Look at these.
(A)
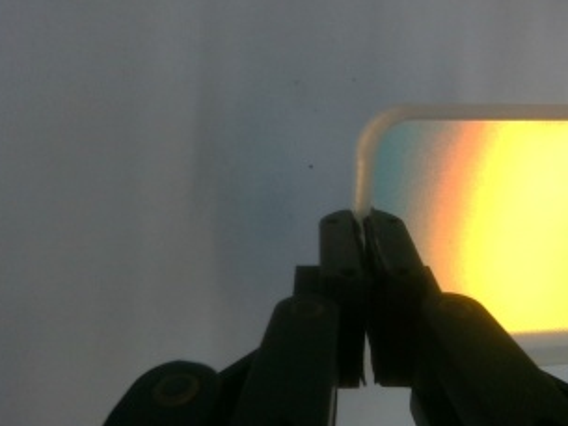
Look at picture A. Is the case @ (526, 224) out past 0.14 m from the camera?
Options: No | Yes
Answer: No
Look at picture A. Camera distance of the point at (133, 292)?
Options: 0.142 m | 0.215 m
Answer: 0.142 m
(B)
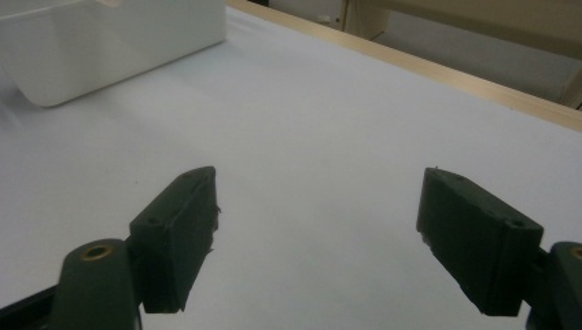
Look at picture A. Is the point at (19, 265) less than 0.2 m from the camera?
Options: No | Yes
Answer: Yes
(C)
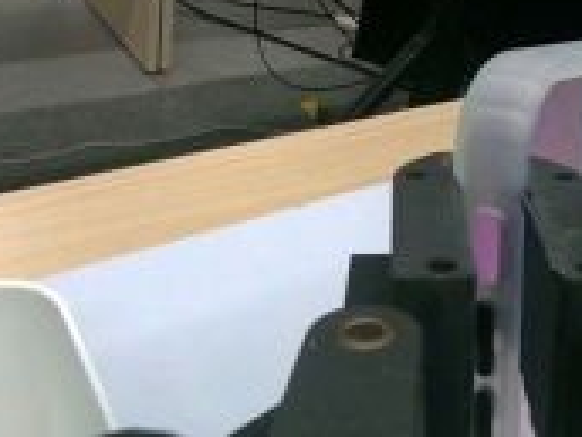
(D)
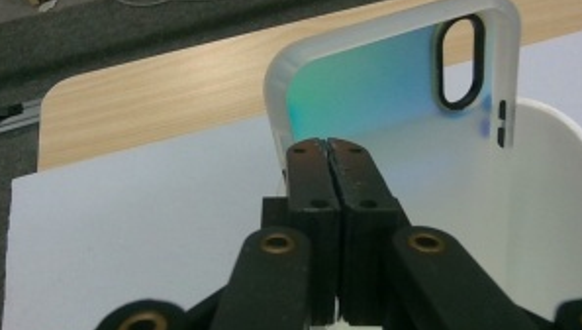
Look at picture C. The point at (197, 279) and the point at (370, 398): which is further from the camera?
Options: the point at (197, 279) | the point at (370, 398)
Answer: the point at (197, 279)
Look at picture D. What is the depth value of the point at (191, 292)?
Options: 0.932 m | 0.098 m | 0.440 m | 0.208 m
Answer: 0.208 m
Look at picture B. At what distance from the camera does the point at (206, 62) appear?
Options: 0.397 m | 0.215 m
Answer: 0.397 m
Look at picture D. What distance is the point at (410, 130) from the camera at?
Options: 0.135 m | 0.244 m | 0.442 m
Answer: 0.135 m
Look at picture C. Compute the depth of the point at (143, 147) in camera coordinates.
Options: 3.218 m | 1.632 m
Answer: 1.632 m
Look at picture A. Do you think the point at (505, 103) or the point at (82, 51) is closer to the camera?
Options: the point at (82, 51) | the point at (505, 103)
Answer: the point at (82, 51)
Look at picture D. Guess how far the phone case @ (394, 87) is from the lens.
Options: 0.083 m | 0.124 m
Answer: 0.124 m
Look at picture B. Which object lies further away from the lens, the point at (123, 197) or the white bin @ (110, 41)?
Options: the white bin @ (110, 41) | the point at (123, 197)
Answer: the white bin @ (110, 41)
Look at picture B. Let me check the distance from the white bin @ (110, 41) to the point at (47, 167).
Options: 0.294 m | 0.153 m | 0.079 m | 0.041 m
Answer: 0.153 m
